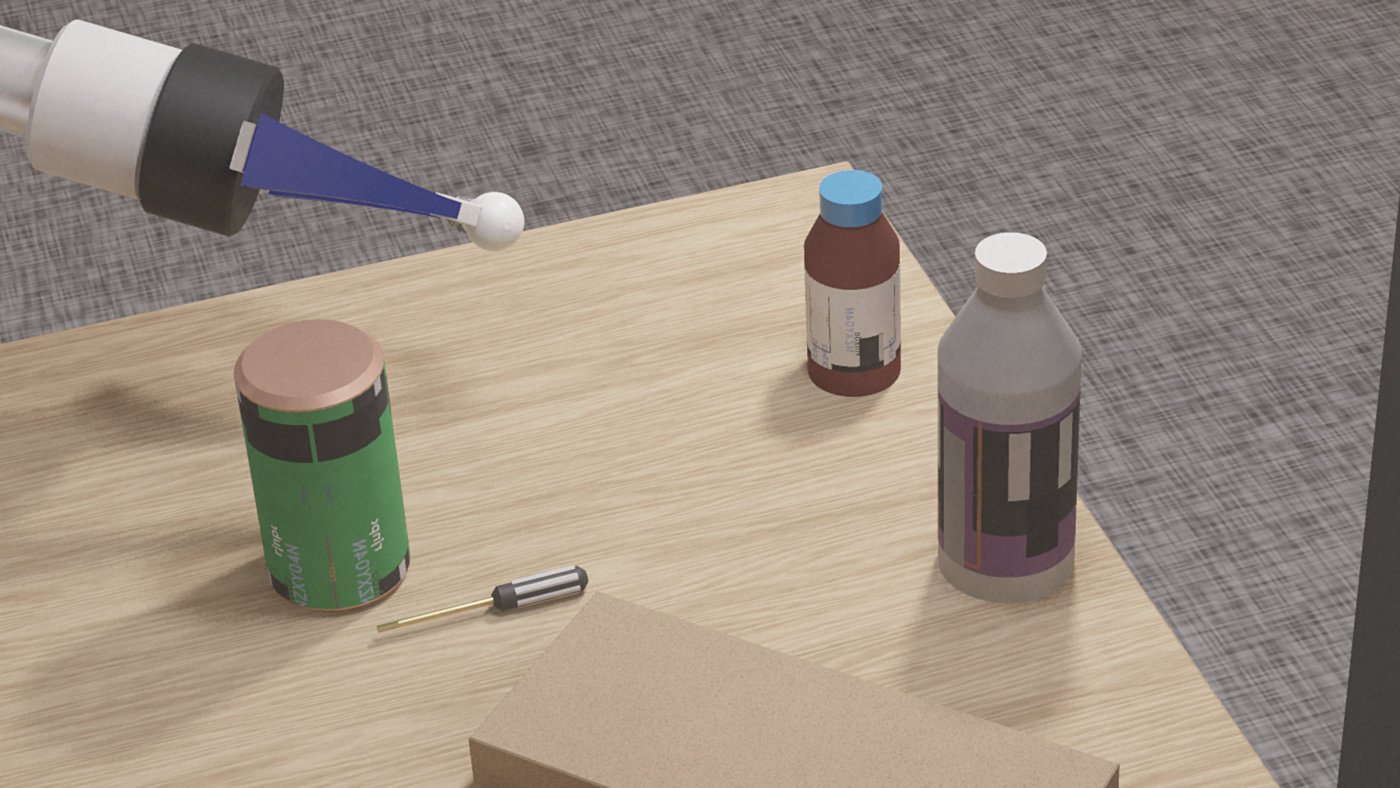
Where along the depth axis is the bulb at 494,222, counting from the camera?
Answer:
about 1.4 meters
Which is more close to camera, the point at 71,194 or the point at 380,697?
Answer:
the point at 380,697
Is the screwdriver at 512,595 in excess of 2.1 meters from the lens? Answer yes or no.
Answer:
no
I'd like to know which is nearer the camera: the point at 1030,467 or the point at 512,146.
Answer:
the point at 1030,467
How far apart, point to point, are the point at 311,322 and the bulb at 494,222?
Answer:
about 0.1 meters
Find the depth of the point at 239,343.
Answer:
about 1.6 meters
